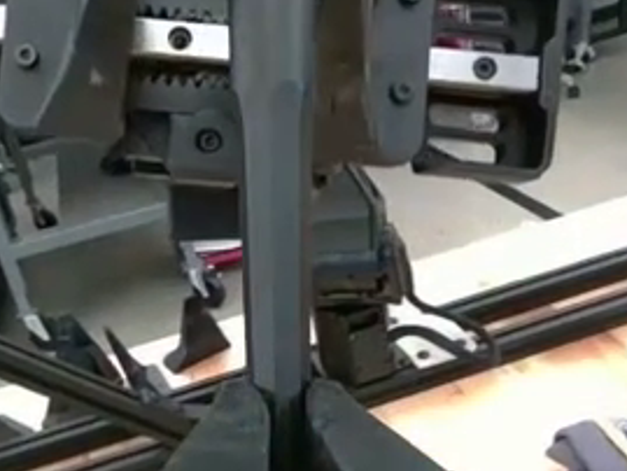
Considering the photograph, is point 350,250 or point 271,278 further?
point 350,250

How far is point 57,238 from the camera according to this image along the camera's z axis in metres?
2.42

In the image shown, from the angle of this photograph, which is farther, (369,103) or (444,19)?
(444,19)

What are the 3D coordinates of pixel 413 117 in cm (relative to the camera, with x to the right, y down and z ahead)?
(2.3, -2.8, 19.1)

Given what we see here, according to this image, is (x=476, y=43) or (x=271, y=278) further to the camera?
(x=476, y=43)

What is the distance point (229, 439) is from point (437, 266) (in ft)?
2.15

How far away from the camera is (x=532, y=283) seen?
64.9 cm

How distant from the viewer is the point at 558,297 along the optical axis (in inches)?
25.17

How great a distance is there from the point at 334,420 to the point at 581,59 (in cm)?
418.2

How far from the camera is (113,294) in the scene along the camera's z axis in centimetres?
251.6

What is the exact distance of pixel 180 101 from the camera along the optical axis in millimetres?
200

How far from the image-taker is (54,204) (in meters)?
2.78

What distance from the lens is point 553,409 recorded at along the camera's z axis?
0.54 metres

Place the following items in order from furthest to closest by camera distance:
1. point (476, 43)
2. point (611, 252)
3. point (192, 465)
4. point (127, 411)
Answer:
point (611, 252)
point (127, 411)
point (476, 43)
point (192, 465)

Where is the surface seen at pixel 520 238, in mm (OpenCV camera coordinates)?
(193, 5, 752)

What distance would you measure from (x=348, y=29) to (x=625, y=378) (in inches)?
18.91

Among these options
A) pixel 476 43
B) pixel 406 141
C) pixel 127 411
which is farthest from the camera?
pixel 127 411

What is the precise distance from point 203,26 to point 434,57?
0.06 m

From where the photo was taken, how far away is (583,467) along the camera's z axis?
0.44 metres

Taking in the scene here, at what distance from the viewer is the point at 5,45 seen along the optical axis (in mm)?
176

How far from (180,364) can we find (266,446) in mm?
571

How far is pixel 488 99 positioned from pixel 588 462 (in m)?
0.30

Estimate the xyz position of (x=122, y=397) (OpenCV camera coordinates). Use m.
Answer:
(-0.132, 0.111, 0.499)
